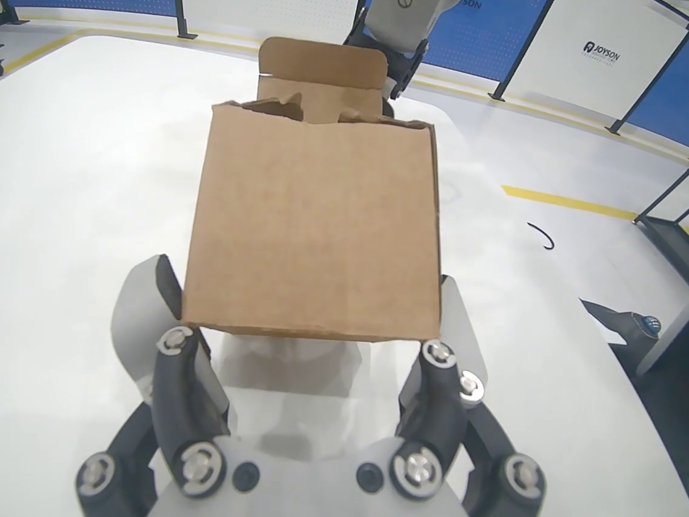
Q: Can you tell whether the carton located at (x=314, y=220) is broader than 0.2 m?
A: no
Q: Please report the distance between the lens and the carton located at (x=314, y=220). Use metres.
A: Depth: 0.098 m.
